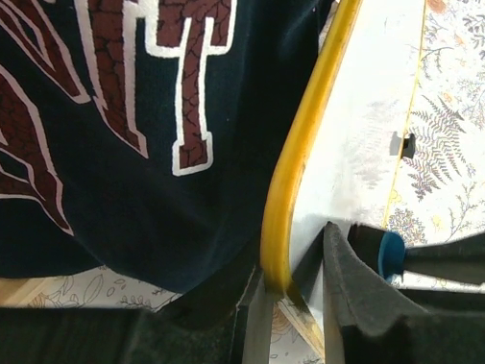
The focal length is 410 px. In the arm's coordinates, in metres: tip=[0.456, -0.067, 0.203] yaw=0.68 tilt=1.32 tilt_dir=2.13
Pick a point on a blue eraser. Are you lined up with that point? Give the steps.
Blue eraser: at (391, 246)
Spot straight below the gripper: (297, 232)
Gap right in the image ≈ 0.060 m
Gap up in the image ≈ 0.007 m (as if seen from straight overhead; perspective puts the point's pixel below the landing spot)
Image right, in the arm's axes = (cos(yaw), sin(yaw)) = (cos(0.68), sin(0.68)) = (0.778, 0.629)
Image up, in the arm's axes = (-sin(yaw), cos(yaw)) = (-0.629, 0.778)
Move = gap right * image right + gap up * image up = 0.060 * (0.778, 0.629) + 0.007 * (-0.629, 0.778) = (0.042, 0.043) m
Goal = tip + move = (0.456, -0.067) + (0.042, 0.043) = (0.498, -0.024) m
Length of the move = sqrt(0.042^2 + 0.043^2) = 0.060 m
Lined up (within 0.02 m)? 0.060 >= 0.02, so no
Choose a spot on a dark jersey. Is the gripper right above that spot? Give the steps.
Dark jersey: at (106, 61)
Spot straight below the gripper: (297, 232)
Gap right in the image ≈ -0.067 m
Gap up in the image ≈ 0.011 m
Image right, in the arm's axes = (cos(yaw), sin(yaw)) = (cos(0.68), sin(0.68)) = (0.778, 0.629)
Image up, in the arm's axes = (-sin(yaw), cos(yaw)) = (-0.629, 0.778)
Move = gap right * image right + gap up * image up = -0.067 * (0.778, 0.629) + 0.011 * (-0.629, 0.778) = (-0.059, -0.034) m
Goal = tip + move = (0.456, -0.067) + (-0.059, -0.034) = (0.397, -0.101) m
Length of the move = sqrt((-0.059)^2 + (-0.034)^2) = 0.068 m
Lined up (within 0.02 m)? 0.068 >= 0.02, so no
